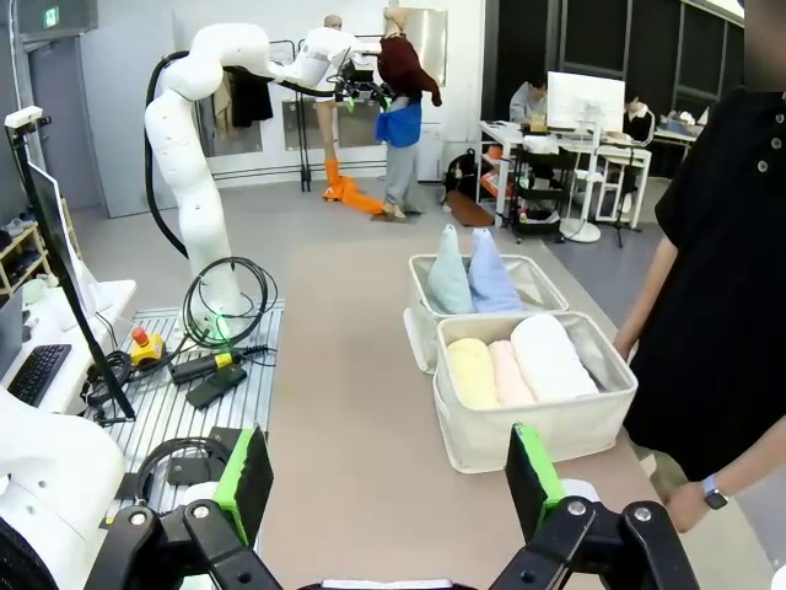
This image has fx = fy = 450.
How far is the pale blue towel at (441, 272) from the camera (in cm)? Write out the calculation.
Physical size ≈ 7.4 cm
Opposite edges: (429, 275), (464, 268)
Apparent size = √((464 - 429)² + (275 - 268)²) = 36 px
Depth = focal length · physical size / apparent size = 450 · 7.4 / 36 = 92.5 cm
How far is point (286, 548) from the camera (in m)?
0.530
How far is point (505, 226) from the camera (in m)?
3.595
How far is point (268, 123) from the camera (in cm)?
388.6
